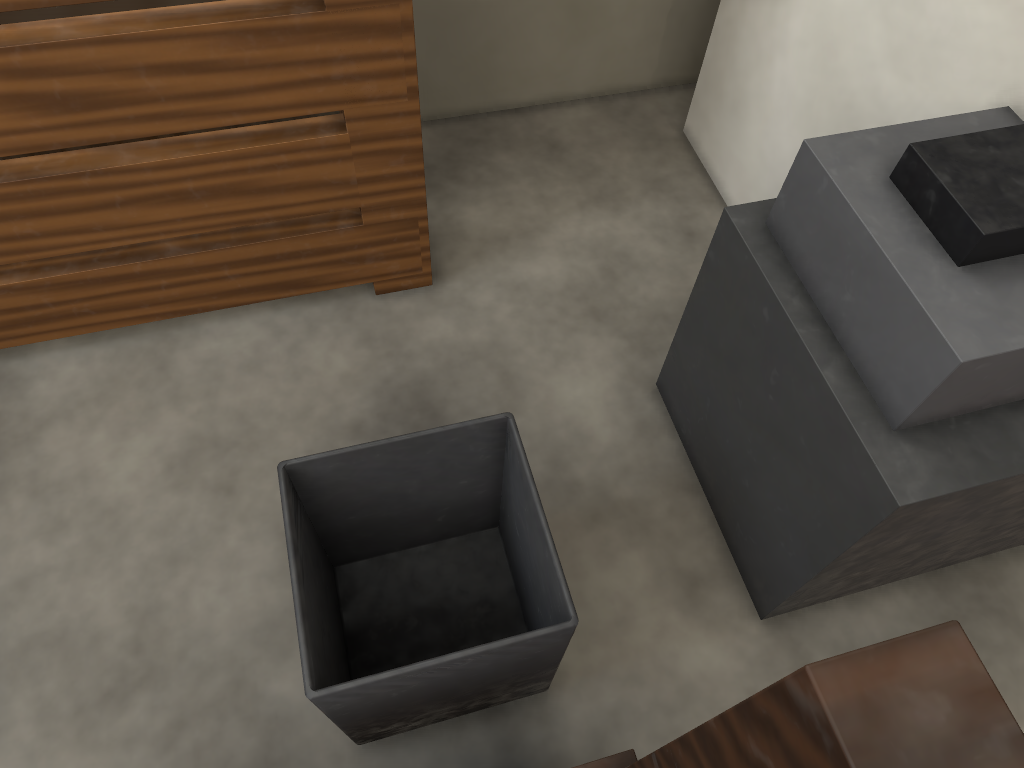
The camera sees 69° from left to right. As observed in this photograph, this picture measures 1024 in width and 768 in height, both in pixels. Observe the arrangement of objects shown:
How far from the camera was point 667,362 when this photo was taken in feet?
5.261

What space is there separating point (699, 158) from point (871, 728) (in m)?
1.993

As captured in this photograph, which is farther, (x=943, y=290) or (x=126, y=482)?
(x=126, y=482)

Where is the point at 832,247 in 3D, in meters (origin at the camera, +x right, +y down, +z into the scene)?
(0.456, -0.194, 1.060)

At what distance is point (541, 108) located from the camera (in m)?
2.199

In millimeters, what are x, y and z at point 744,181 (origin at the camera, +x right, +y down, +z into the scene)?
(595, -518, 1905)

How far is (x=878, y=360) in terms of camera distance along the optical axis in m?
1.014

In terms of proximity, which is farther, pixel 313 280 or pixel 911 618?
pixel 313 280

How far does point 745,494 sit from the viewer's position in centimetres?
137.3

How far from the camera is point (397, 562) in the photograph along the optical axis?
1.439m

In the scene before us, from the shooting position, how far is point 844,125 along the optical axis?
4.919ft

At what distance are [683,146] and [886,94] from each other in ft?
2.635

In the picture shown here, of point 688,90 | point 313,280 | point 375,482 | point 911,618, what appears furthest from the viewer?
point 688,90

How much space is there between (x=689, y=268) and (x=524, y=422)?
24.55 inches

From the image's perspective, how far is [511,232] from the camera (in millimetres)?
1928

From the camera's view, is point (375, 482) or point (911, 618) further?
point (911, 618)

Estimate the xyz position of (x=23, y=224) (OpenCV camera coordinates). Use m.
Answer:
(-0.897, -0.293, 1.367)

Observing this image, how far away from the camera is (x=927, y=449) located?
100.3 centimetres

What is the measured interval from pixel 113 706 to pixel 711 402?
120.4 centimetres

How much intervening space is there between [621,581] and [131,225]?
117.0 cm

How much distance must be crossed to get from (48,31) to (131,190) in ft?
0.981

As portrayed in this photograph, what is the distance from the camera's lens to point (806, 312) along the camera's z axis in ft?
3.677

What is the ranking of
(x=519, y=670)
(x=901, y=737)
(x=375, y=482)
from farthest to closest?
(x=375, y=482) → (x=519, y=670) → (x=901, y=737)
